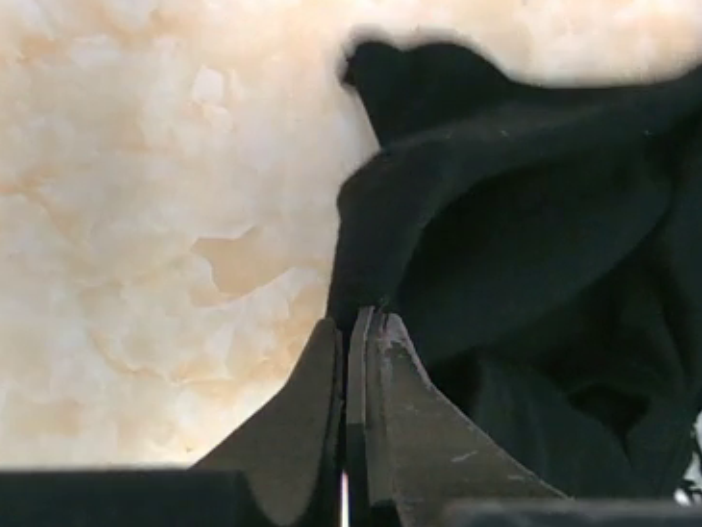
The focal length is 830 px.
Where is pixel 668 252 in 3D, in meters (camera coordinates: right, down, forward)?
(0.143, -0.005, 0.373)

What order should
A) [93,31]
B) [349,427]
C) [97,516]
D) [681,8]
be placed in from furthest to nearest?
[681,8] → [93,31] → [349,427] → [97,516]

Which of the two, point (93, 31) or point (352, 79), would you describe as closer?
point (93, 31)

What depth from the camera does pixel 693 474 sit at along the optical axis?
14.26 inches

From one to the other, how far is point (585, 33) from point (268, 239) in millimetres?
205

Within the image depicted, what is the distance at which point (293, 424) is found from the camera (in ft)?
0.312

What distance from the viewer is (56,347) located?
13.42 inches

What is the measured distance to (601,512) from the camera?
0.110 ft

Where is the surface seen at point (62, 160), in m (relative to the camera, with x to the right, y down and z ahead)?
(-0.121, -0.043, 0.348)

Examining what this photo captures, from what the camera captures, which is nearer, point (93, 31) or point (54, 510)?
point (54, 510)

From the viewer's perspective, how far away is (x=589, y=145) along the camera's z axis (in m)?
0.358

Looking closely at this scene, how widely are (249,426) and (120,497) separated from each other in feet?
0.204

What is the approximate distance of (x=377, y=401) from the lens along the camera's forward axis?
10.4 cm

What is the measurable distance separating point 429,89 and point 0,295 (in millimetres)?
207

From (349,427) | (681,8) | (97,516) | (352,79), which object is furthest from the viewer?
(681,8)

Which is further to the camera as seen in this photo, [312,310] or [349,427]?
[312,310]

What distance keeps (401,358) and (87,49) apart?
0.928 ft

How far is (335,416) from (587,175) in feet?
0.907

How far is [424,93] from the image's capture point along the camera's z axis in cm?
38.6

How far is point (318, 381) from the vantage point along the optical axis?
0.365ft

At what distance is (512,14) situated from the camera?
0.421 metres

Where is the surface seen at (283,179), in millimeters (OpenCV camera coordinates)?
(-30, -38, 376)

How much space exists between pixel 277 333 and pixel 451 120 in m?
0.126
